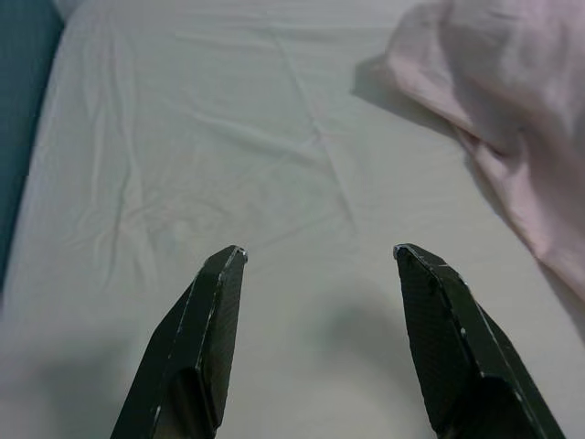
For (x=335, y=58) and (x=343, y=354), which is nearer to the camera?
(x=343, y=354)

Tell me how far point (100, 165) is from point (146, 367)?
499 millimetres

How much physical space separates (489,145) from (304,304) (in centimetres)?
27.2

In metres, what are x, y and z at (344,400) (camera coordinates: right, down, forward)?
(0.043, 0.161, 0.330)

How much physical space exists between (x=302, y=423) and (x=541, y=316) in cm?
23.9

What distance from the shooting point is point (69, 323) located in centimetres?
38.8

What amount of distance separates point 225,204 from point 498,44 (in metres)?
0.340

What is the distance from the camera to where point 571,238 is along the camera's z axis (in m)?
0.352

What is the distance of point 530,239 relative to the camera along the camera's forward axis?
0.371 metres

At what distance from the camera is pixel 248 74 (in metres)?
0.563

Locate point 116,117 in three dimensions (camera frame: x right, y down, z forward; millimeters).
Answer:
(-261, -147, 542)

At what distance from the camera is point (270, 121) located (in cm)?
50.9

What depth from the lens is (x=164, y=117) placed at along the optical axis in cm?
53.5

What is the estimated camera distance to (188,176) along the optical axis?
0.476 m

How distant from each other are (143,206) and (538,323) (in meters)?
0.439

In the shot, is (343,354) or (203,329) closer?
(203,329)

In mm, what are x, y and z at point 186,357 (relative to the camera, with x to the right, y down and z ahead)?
(-20, 25, 68)

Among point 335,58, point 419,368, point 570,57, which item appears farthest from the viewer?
point 335,58

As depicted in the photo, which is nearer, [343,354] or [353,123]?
[343,354]

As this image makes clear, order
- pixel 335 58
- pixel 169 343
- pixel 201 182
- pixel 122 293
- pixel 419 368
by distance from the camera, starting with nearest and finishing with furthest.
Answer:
1. pixel 169 343
2. pixel 419 368
3. pixel 122 293
4. pixel 201 182
5. pixel 335 58

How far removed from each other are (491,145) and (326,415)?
333mm

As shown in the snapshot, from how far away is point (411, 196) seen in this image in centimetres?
42.2

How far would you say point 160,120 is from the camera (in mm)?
532
